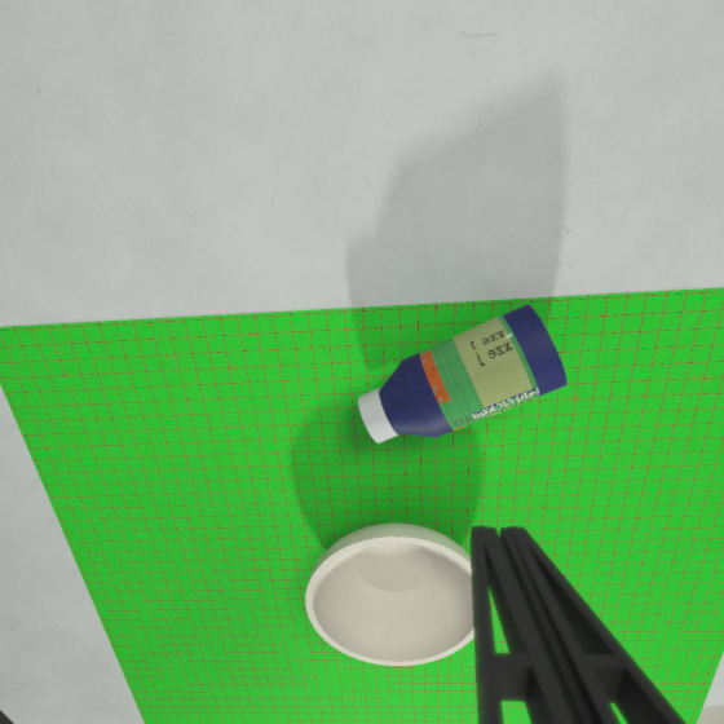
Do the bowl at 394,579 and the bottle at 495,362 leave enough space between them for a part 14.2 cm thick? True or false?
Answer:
False
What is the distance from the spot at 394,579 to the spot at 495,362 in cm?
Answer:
21.1 cm
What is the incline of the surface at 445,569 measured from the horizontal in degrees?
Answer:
30 degrees
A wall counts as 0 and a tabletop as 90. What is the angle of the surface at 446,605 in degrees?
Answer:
49 degrees
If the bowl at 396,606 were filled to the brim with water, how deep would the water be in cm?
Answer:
3.5 cm
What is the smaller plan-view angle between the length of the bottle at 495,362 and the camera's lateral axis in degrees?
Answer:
27 degrees
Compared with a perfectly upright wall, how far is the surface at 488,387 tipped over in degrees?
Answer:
83 degrees
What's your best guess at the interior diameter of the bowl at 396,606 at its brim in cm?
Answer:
11.6 cm
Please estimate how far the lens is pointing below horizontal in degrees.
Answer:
67 degrees
